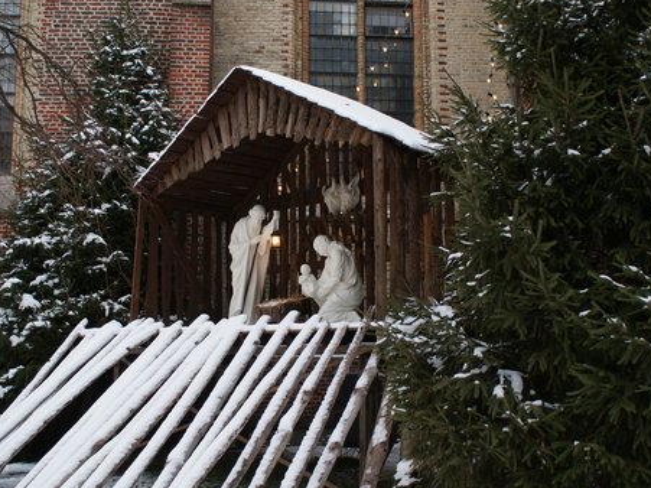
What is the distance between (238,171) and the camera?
8.80 meters

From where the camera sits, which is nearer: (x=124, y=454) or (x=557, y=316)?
(x=557, y=316)

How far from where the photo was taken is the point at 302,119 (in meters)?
6.91

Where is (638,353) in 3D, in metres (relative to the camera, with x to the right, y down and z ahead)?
(1.48, 0.52, 3.19)

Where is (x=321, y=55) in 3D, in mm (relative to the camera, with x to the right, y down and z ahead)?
(-79, -3599, 13140)

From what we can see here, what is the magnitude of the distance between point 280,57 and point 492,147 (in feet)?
29.5

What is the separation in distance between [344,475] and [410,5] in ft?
30.1

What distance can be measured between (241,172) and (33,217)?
9.95 ft

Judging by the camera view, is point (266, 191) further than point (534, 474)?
Yes

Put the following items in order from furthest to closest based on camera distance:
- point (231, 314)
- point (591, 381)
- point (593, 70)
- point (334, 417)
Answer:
point (334, 417), point (231, 314), point (593, 70), point (591, 381)

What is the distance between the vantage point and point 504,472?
3.94 m

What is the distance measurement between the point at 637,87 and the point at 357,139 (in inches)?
116

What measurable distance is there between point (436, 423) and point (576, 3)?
292 cm

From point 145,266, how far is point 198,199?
72.5 inches

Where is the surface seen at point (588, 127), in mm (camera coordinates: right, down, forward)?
(1540, -681, 3982)

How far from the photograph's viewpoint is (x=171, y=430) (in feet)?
17.7

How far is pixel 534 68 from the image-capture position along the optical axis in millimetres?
4373

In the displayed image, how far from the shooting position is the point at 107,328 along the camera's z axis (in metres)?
7.59

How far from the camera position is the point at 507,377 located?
13.2 feet

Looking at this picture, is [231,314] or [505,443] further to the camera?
[231,314]

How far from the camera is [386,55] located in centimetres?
1317

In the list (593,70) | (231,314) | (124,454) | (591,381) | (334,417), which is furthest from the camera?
(334,417)

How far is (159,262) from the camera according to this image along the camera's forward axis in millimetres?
10250
